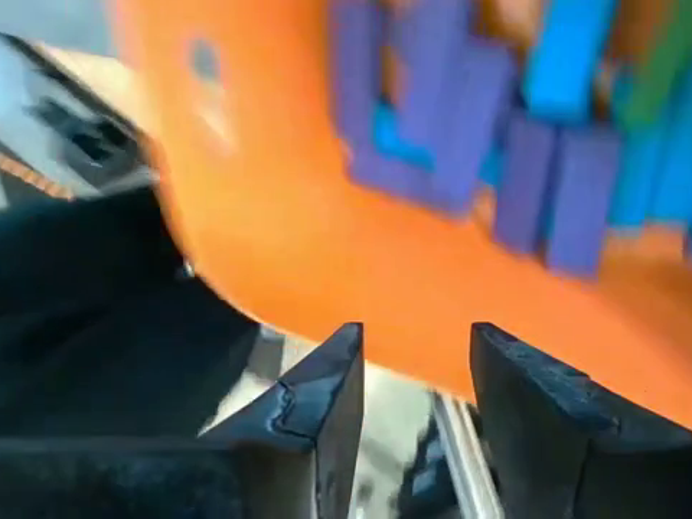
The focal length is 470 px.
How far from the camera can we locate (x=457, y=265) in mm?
259

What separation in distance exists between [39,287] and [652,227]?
599 millimetres

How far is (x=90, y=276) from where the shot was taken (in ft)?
1.926

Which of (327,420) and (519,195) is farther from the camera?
(519,195)

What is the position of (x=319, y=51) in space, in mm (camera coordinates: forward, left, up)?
(252, 14, 112)

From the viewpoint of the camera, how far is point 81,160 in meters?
0.358

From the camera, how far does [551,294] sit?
24.4 centimetres

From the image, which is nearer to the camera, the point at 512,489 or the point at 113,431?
the point at 512,489

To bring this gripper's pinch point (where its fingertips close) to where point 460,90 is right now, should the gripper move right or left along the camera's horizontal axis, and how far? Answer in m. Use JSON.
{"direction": "right", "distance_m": 0.038}

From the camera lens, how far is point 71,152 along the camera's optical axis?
1.178ft

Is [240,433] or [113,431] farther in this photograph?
[113,431]

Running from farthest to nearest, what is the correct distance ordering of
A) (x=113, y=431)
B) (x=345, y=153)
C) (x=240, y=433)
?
(x=113, y=431), (x=345, y=153), (x=240, y=433)

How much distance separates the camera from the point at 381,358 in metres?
0.224

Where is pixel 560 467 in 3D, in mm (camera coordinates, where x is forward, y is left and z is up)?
(62, -30, -29)

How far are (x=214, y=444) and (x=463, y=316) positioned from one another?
21.7 cm

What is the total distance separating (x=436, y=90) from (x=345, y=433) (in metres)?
0.192

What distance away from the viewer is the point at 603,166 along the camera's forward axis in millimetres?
208

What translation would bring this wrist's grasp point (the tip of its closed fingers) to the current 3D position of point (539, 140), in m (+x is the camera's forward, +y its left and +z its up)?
(0.108, -0.075, 0.076)

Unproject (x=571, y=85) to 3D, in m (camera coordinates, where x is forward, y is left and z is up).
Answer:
(0.196, -0.098, 0.076)

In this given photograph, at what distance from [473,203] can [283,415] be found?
21.7 cm

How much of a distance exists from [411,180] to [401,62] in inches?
2.51

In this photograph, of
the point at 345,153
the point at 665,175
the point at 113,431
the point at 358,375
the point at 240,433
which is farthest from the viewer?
the point at 113,431

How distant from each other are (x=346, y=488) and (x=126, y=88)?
0.367 meters

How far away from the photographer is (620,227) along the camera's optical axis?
22.8cm

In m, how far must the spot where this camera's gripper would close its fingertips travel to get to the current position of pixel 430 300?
0.143

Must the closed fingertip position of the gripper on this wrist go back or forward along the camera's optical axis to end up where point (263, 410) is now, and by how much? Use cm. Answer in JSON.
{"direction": "back", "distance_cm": 4.3}

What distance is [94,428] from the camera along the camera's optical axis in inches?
18.94
